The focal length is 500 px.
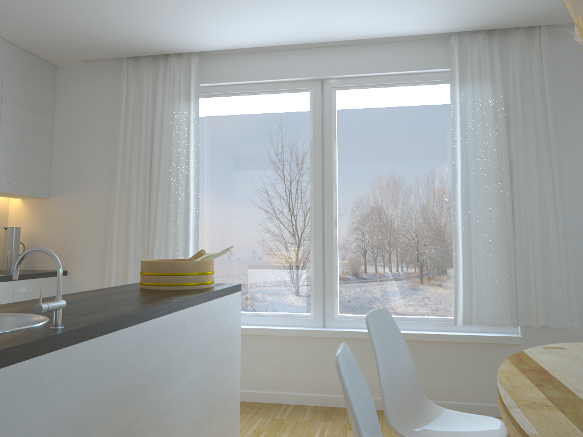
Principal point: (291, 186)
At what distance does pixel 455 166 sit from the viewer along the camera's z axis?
11.9 feet

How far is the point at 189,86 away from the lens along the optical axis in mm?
4059

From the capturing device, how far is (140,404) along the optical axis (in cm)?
167

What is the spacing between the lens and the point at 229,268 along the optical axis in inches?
157

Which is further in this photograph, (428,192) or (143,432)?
(428,192)

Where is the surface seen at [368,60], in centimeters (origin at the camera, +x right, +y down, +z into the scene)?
(59, -97, 387)

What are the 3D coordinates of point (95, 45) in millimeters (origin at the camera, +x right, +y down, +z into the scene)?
(-1523, -1099, 3913)

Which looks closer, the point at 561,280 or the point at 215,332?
the point at 215,332

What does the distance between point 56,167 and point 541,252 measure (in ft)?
12.6

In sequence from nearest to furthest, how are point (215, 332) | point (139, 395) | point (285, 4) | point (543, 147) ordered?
point (139, 395) < point (215, 332) < point (285, 4) < point (543, 147)

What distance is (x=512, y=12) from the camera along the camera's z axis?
335 centimetres

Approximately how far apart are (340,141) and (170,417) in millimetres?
2528

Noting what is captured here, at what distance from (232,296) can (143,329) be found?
38.6 inches

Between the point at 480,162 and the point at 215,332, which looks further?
the point at 480,162

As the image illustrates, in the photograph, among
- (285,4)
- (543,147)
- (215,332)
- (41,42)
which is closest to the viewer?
(215,332)

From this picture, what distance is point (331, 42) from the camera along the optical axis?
3.93 metres

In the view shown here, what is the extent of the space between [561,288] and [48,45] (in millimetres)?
4133

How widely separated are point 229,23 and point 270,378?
2592 mm

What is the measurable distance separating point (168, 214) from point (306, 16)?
71.4 inches

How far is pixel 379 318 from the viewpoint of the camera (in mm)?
2126

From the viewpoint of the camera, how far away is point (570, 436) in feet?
3.86

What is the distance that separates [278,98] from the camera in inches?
160

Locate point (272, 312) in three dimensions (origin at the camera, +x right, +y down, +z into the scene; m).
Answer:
(-0.14, 0.97, 3.89)
